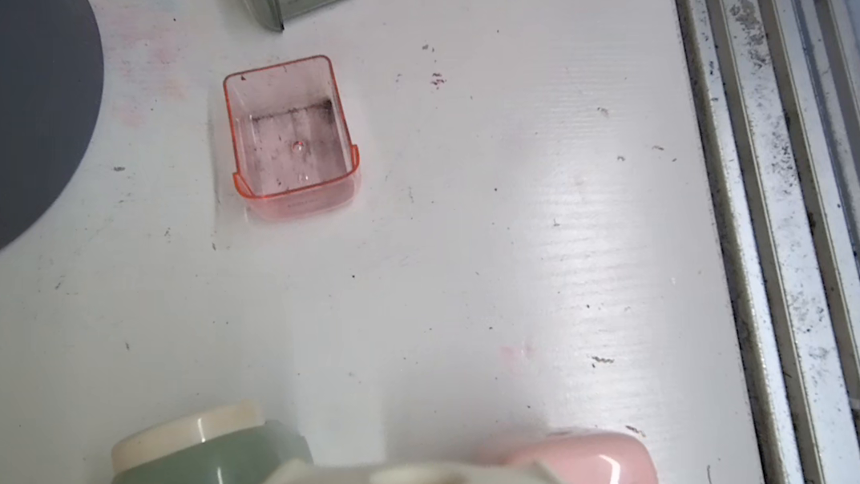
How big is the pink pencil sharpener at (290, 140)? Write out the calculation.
True size ≈ 7.7 cm
Edges: (274, 65), (306, 214)
Apparent size = √((306 − 274)² + (214 − 65)²) = 152 px
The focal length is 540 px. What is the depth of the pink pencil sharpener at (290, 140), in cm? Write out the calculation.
Distance = focal length × true size / apparent size = 540 × 7.7 / 152 = 27.4 cm
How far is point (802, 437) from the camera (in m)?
0.254
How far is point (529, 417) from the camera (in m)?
0.247
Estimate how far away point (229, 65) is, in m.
0.277
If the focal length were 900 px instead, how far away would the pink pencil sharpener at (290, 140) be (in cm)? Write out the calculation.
Distance = focal length × true size / apparent size = 900 × 7.7 / 152 = 45.6 cm
